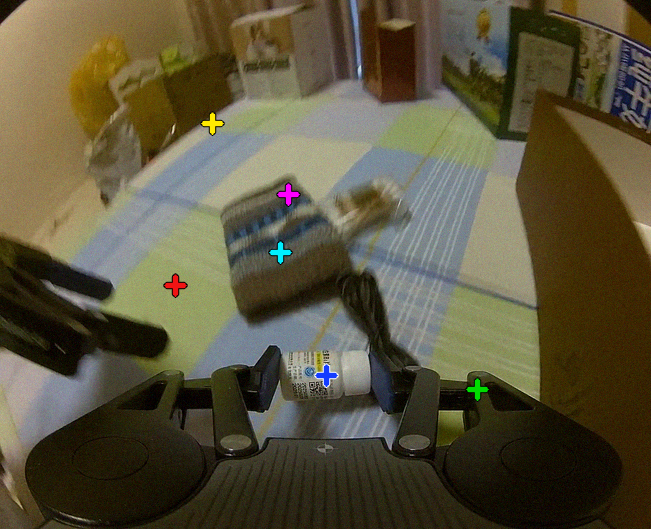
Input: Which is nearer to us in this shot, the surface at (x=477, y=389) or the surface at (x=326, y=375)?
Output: the surface at (x=477, y=389)
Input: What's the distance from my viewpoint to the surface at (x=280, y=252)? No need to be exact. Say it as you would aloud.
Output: twenty-two centimetres
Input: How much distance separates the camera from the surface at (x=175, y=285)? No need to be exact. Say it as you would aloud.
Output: twenty-five centimetres
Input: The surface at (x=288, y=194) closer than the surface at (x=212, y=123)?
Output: yes
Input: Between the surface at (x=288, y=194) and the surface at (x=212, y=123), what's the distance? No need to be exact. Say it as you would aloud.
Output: thirty-six centimetres
